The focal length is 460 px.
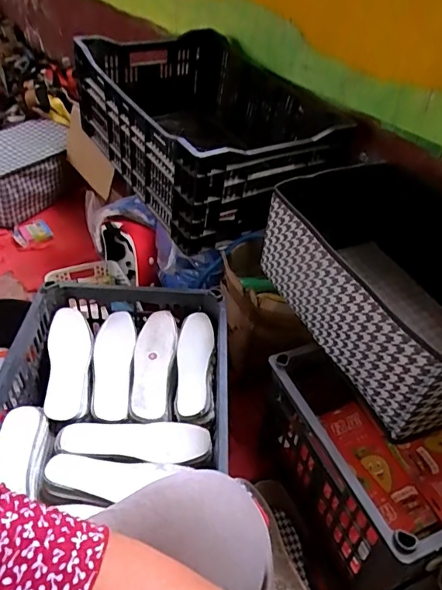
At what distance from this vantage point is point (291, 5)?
39.51 inches

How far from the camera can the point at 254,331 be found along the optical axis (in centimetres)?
91.3

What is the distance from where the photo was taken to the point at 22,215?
161.0 centimetres

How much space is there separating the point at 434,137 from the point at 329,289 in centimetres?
43.5

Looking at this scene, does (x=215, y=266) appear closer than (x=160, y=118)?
Yes

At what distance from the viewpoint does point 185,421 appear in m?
0.731

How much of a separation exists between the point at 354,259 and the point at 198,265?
332mm

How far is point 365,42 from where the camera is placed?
1040 millimetres

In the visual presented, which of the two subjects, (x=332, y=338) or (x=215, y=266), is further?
(x=215, y=266)

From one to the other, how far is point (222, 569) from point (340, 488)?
0.350m

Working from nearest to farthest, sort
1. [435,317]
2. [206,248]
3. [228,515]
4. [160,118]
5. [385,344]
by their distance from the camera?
[228,515] < [385,344] < [435,317] < [206,248] < [160,118]

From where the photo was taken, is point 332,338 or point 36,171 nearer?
point 332,338

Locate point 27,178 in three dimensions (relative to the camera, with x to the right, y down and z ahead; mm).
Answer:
(-616, -372, 1478)

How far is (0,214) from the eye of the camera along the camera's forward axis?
1592 mm

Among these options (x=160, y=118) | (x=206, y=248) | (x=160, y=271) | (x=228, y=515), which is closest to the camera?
(x=228, y=515)

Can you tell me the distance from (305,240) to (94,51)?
721 mm

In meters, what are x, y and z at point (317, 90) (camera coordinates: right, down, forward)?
(0.225, -0.476, 1.081)

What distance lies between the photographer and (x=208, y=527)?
0.344m

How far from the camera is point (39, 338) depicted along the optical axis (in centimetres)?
82.6

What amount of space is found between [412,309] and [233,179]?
41.3cm

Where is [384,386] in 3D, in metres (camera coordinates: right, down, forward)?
(0.227, 0.127, 0.645)

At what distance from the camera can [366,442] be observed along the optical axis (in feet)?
2.856

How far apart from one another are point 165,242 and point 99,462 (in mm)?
525
